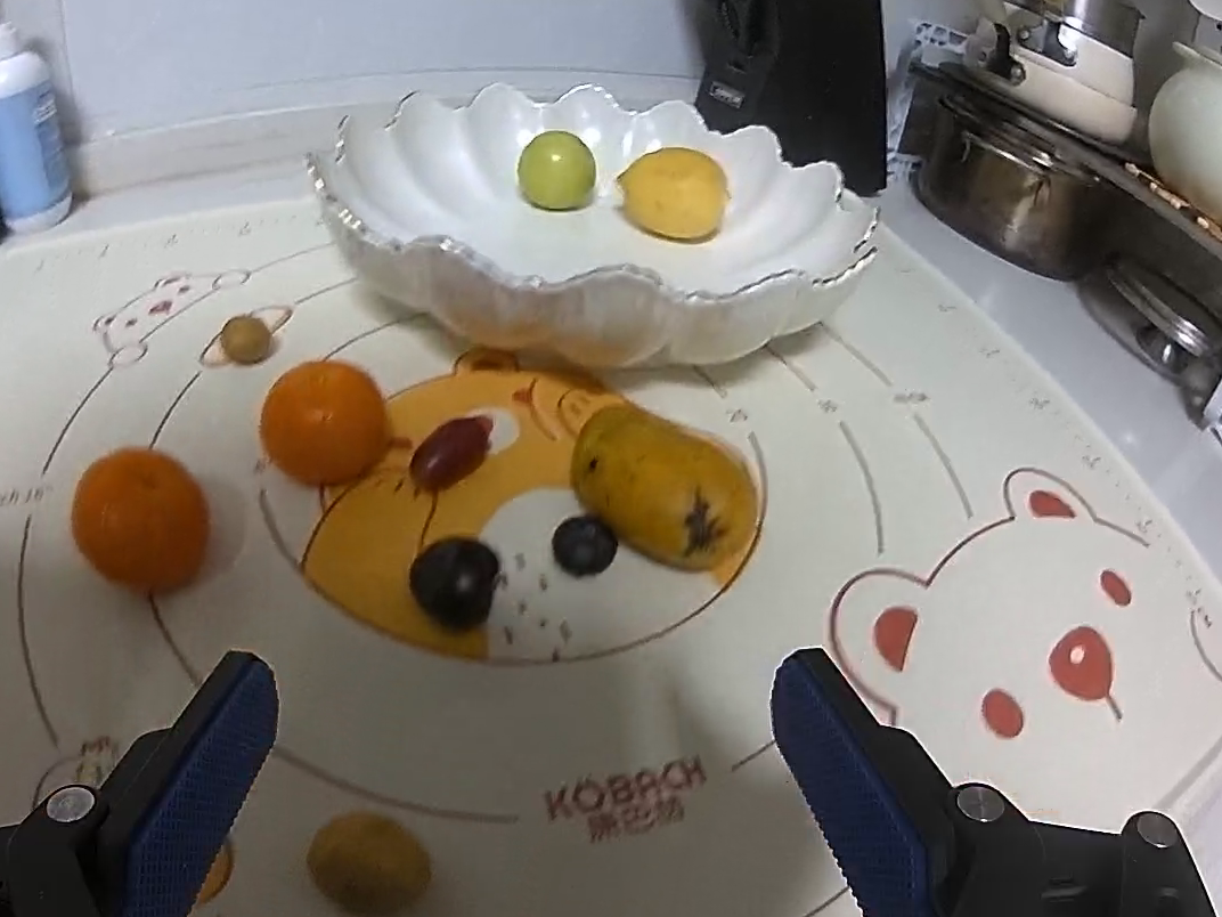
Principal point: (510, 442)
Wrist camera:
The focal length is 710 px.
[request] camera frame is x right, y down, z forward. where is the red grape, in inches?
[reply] (-1.0, -0.1, 9.7)
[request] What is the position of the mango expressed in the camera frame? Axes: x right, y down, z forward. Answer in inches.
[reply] (1.7, 0.4, 8.2)
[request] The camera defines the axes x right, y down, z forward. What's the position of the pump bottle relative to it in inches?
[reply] (-13.7, -9.4, 13.8)
